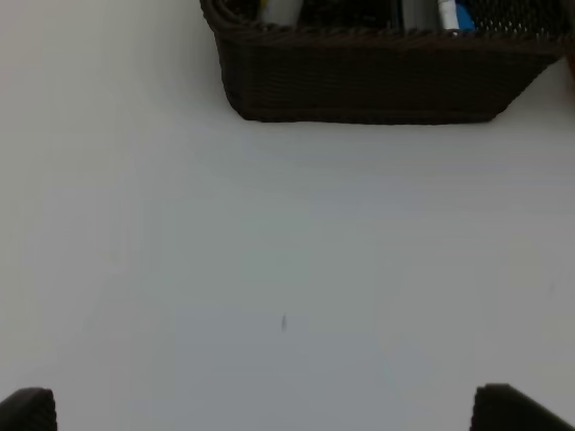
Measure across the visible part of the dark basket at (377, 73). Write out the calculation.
Actual size ≈ 24.6 cm
Edge pixels: (220, 62), (552, 62)
Size in the image = 552 - 220 = 332 px
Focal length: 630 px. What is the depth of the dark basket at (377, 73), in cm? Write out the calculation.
Depth = focal length * actual size / size in the image = 630 * 24.6 / 332 = 46.7 cm
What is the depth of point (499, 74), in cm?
48.1
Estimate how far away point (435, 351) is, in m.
0.41
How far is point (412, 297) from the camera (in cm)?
44.0
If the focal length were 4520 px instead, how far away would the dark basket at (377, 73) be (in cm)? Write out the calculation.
Depth = focal length * actual size / size in the image = 4520 * 24.6 / 332 = 334.9 cm
